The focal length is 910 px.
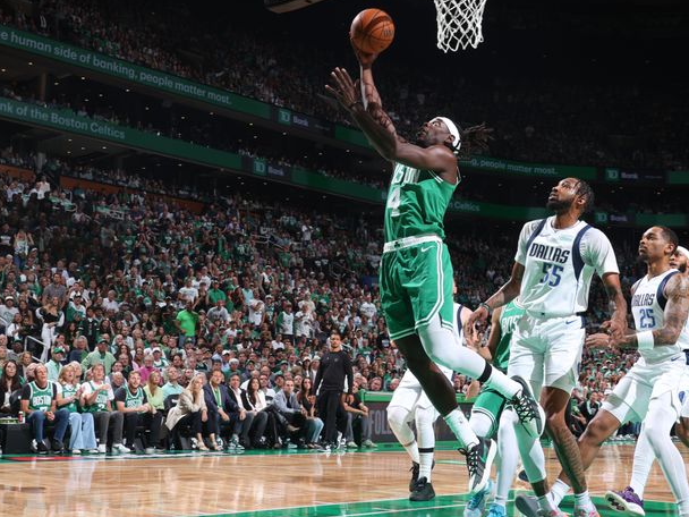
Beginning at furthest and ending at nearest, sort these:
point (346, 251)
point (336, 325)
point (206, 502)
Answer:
point (346, 251)
point (336, 325)
point (206, 502)

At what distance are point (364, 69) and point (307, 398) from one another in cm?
1083

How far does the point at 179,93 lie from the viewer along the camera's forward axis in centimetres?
2925

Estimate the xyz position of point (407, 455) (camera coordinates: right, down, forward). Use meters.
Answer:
(0.99, 3.08, 14.26)

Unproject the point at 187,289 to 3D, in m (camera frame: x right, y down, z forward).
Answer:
(-3.59, 0.71, 20.74)

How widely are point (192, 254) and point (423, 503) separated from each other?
17.3 m

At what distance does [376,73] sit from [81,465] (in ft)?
106

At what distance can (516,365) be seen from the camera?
590 centimetres

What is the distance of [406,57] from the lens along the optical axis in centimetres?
4146

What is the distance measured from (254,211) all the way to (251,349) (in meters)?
12.8

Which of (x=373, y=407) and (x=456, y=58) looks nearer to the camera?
(x=373, y=407)

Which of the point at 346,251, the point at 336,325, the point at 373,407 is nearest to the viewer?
the point at 373,407

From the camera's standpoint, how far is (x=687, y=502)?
567cm

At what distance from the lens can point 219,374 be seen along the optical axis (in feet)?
46.8

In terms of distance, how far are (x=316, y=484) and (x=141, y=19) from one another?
2629cm

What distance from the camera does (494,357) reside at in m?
7.69

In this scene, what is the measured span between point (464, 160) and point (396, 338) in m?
1.52

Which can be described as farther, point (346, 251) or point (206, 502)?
point (346, 251)

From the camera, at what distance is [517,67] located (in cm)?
4350

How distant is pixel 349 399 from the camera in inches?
628

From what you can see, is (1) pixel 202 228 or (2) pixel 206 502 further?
(1) pixel 202 228

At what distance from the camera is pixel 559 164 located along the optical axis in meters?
41.5

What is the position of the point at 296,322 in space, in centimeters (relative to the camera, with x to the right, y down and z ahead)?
(-116, 154, 2184)
